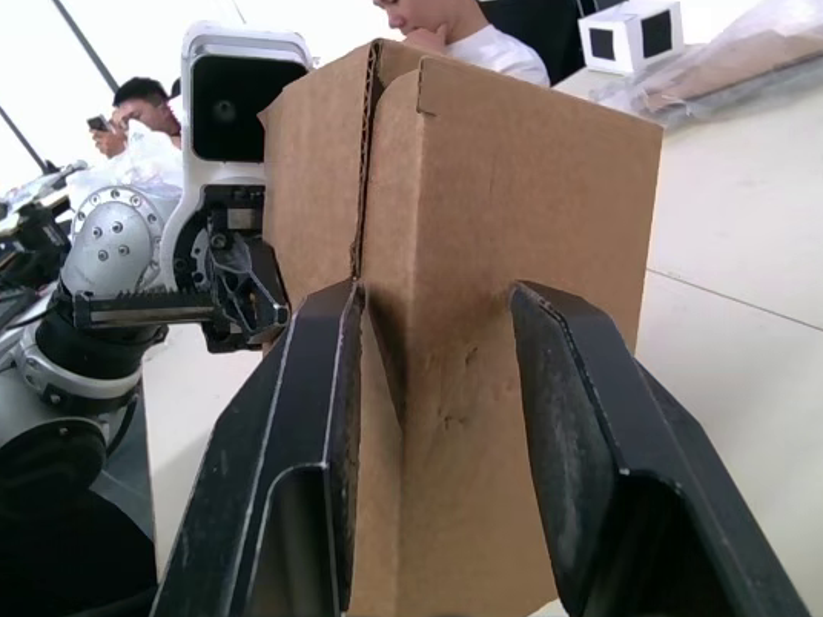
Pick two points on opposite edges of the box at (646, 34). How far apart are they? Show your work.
Physical size ~ 11.9 cm
Endpoints: (584, 42), (682, 30)
Apparent size = sqrt((682 - 584)**2 + (42 - 30)**2) = 99 px
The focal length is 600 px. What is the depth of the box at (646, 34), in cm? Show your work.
Distance from the camera = focal length * physical size / apparent size = 600 * 11.9 / 99 = 72.1 cm
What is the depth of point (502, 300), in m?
0.104
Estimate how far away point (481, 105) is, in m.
0.098
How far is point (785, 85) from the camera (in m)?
0.538
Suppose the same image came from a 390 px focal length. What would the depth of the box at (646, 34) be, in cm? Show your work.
Distance from the camera = focal length * physical size / apparent size = 390 * 11.9 / 99 = 46.9 cm
